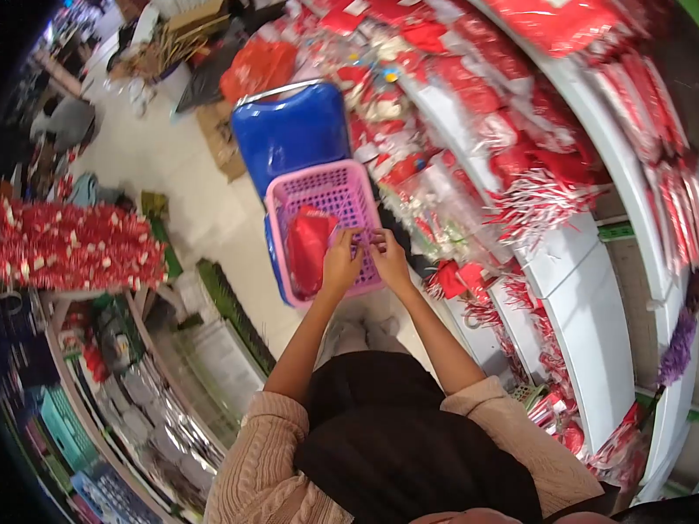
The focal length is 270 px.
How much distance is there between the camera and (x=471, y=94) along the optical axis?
513 mm

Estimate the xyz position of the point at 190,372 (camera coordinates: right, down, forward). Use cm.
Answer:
(-71.8, 47.7, 96.3)

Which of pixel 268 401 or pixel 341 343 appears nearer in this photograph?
pixel 268 401

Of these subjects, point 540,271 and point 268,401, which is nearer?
point 268,401

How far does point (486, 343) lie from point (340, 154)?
3.850 feet

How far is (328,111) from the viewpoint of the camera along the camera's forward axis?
682mm

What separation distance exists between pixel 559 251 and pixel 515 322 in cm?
42.6

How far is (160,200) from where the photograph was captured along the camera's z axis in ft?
4.283

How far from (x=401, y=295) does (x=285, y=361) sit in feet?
0.773

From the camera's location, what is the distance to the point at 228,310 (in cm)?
130.0

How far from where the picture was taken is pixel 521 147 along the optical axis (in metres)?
0.504

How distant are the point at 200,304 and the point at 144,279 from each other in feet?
1.542

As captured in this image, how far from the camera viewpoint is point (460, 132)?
0.588 m

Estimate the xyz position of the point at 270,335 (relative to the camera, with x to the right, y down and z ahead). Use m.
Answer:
(-0.424, 0.385, 1.350)

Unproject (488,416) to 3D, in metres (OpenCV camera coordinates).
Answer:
(0.184, 0.216, 0.289)

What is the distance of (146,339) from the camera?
2.872 feet

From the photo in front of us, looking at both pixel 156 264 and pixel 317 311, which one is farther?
pixel 156 264

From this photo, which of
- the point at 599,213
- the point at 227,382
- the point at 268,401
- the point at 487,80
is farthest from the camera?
the point at 227,382

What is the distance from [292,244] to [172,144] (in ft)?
4.219

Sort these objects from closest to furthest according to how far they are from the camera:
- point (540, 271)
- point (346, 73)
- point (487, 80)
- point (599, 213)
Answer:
point (487, 80) → point (540, 271) → point (346, 73) → point (599, 213)

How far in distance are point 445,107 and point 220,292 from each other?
130.5cm

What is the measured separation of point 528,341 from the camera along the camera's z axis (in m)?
0.900

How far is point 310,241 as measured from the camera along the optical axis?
86.8cm
